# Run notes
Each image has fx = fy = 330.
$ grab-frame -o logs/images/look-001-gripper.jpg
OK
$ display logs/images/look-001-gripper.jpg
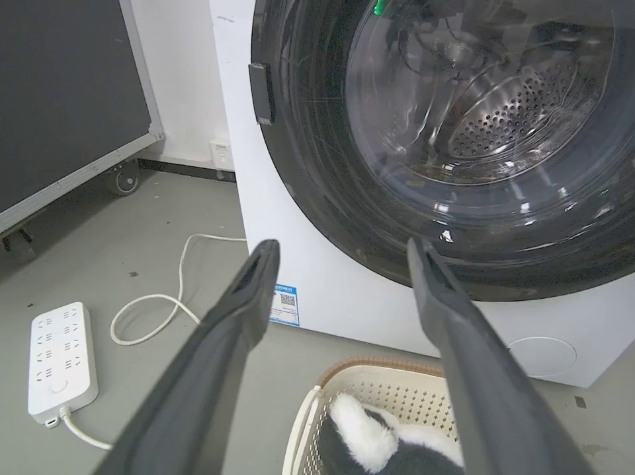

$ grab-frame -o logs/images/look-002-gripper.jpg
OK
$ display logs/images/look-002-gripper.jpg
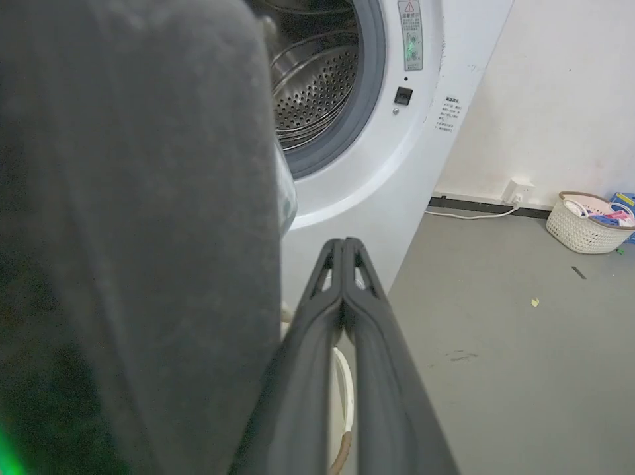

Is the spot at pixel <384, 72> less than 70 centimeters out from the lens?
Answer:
Yes.
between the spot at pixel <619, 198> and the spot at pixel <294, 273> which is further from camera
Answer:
The spot at pixel <619, 198> is the more distant one.
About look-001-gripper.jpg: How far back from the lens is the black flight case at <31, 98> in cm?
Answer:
Close to 74.7 centimeters.
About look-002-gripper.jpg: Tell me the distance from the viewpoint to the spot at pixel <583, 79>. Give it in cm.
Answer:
Maybe 91.1 centimeters.
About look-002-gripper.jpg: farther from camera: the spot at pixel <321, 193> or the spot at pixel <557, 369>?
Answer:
The spot at pixel <557, 369> is further away.
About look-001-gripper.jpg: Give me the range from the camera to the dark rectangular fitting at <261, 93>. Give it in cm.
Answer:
About 33.9 centimeters from the camera.
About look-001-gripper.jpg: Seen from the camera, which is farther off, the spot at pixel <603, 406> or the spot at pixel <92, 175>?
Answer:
My answer is the spot at pixel <92, 175>.
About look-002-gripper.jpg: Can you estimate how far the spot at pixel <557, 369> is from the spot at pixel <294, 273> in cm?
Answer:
The distance is about 64.8 centimeters.
